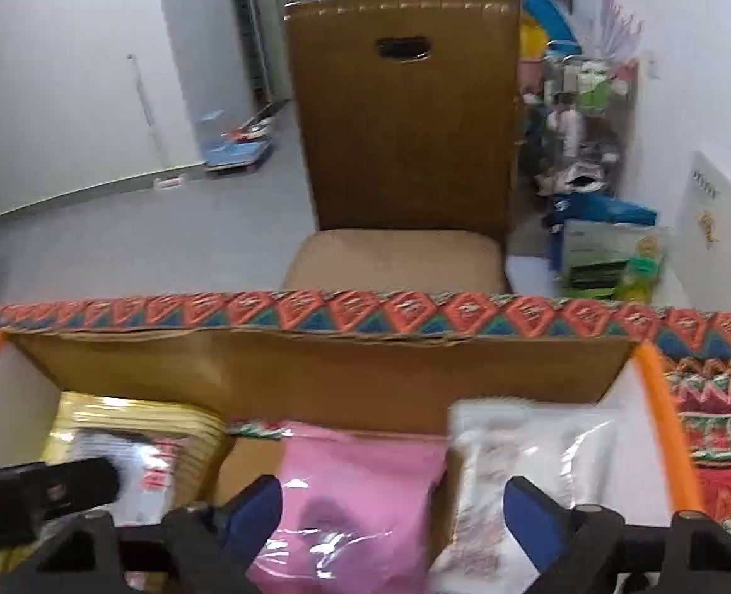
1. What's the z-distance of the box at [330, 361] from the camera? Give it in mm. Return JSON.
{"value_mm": 178}
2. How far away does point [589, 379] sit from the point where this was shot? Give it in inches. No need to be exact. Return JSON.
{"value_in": 6}
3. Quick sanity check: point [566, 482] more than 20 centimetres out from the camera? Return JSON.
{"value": false}
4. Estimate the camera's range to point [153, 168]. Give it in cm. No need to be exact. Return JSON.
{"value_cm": 242}
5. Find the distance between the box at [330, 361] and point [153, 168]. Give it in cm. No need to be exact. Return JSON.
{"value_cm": 265}
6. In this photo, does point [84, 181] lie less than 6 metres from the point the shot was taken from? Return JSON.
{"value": true}
